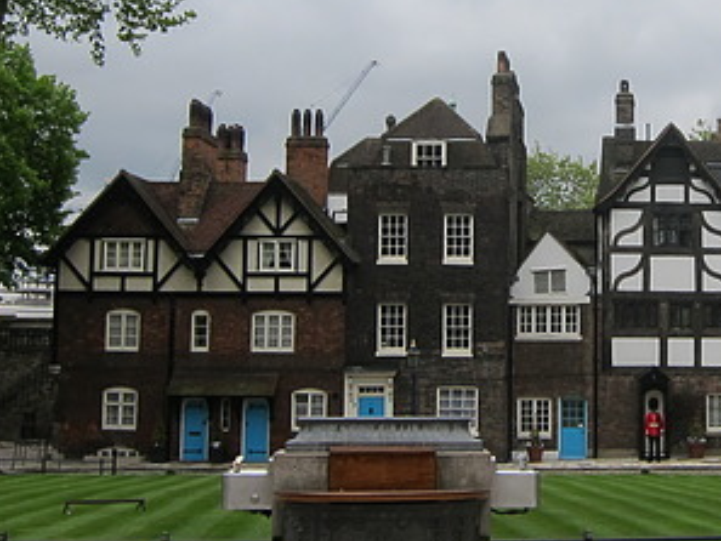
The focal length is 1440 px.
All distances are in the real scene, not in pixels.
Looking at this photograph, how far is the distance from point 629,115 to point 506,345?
11953 millimetres

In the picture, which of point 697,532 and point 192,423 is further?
point 192,423

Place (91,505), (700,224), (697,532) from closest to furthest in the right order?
(697,532) < (91,505) < (700,224)

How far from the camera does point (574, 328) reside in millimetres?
47974

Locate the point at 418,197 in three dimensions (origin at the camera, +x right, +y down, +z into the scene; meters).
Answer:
(1.97, -2.44, 48.61)

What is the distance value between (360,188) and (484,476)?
3769cm

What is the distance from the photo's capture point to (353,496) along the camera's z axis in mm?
10972

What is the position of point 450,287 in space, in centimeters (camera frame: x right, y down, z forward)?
(300, 56, 4829)

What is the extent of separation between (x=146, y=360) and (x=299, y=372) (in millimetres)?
4885

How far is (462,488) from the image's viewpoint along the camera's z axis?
1132cm

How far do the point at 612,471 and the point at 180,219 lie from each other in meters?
21.6

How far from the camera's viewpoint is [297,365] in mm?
48368

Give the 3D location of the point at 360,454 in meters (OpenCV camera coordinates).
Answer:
(0.02, 1.38, 11.11)

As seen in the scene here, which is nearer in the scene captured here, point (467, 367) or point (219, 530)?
point (219, 530)

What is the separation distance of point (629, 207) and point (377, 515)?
124ft

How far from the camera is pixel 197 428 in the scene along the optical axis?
158ft

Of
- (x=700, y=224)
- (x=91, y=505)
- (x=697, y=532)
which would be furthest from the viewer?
(x=700, y=224)

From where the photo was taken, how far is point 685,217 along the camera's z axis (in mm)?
47534

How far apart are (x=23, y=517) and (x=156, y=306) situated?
2529 centimetres

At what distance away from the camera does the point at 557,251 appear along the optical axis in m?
48.4

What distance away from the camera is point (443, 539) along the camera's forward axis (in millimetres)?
11337

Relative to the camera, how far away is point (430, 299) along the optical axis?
48.3 metres

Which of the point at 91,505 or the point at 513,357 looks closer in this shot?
the point at 91,505
